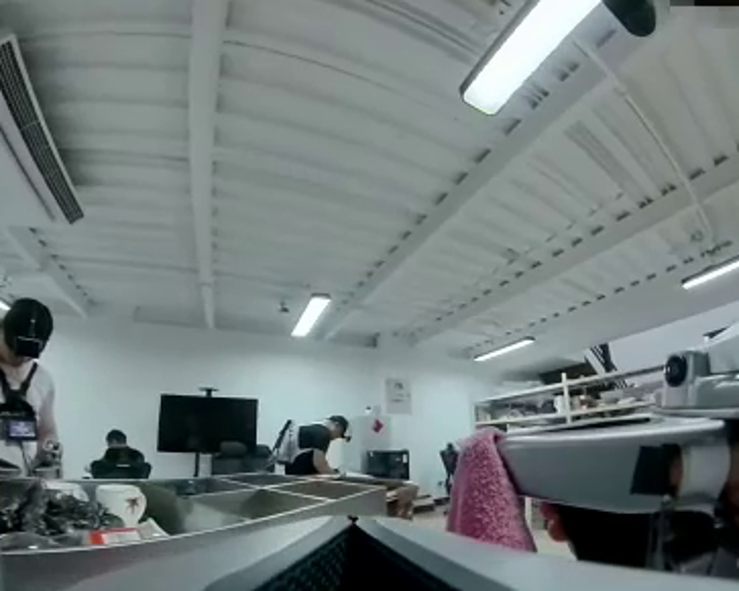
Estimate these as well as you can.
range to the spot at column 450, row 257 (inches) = 121.5
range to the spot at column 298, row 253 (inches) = 118.1
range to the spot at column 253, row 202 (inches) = 95.6
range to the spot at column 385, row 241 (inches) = 116.5
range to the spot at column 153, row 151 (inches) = 74.6
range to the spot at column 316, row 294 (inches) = 136.2
